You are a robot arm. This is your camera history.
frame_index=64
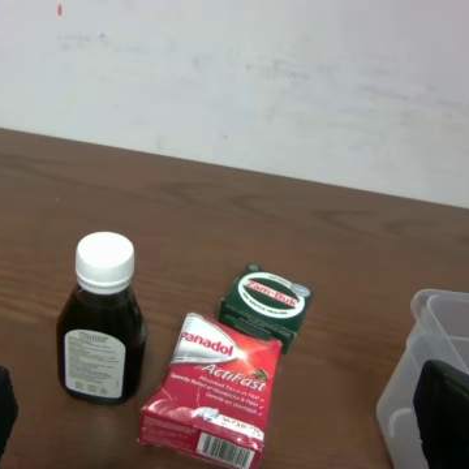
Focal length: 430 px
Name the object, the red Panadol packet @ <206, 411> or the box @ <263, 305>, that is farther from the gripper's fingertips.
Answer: the box
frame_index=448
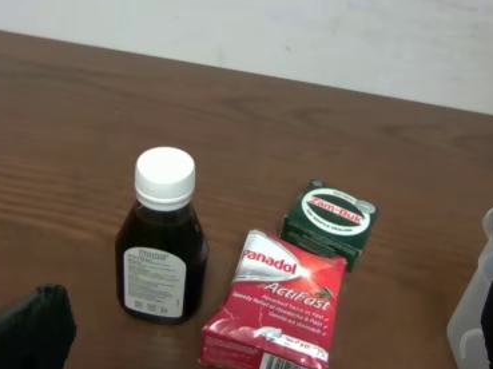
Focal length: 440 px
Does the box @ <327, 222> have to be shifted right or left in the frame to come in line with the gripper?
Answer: left
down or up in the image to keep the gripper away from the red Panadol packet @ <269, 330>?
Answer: up
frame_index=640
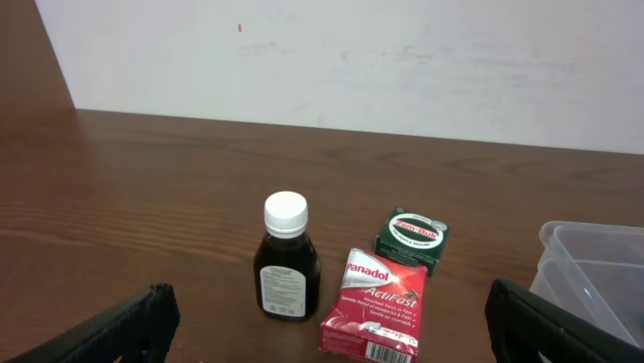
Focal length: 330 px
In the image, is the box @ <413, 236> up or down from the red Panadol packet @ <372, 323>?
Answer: up
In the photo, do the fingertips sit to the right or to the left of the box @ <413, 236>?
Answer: left
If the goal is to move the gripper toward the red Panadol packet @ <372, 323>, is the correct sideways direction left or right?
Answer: right
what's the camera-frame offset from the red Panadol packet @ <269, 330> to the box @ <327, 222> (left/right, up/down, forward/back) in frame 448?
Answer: right by 0.045 m, then up by 0.044 m, then forward by 0.094 m
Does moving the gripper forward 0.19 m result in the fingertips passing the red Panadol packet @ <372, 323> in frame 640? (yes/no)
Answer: yes
